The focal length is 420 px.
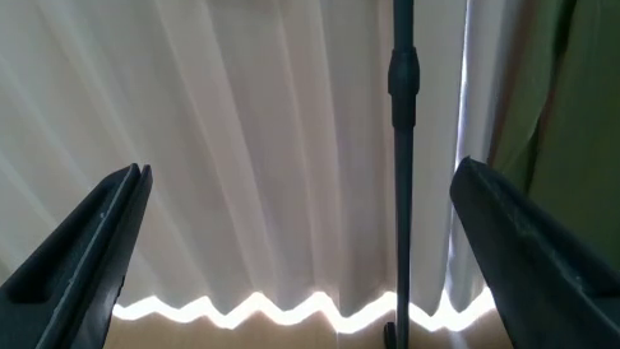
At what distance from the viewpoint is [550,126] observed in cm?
72.8

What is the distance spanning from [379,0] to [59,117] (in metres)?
0.654

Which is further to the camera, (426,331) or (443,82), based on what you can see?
(426,331)

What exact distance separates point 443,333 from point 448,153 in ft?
1.736

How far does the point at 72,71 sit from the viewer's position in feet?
2.427

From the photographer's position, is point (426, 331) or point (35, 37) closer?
point (35, 37)

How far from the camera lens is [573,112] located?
0.679m

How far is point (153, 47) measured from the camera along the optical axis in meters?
0.717

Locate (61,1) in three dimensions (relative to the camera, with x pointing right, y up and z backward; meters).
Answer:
(-0.413, 0.288, -0.657)

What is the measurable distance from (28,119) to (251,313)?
31.60 inches

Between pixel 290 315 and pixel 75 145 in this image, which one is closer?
pixel 75 145

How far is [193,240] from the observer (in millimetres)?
1059

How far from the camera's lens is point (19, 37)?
69.1cm

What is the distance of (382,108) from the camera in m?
0.787

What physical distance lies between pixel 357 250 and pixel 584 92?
1.892ft

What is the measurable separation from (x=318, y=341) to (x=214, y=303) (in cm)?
34.2

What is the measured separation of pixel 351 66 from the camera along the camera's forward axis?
0.733 meters

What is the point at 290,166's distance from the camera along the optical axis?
35.32 inches

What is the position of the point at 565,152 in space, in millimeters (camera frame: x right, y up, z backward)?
(420, 36, -727)

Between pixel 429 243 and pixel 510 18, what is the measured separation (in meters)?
0.536

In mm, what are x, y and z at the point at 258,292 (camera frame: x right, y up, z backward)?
(-156, -350, -1202)
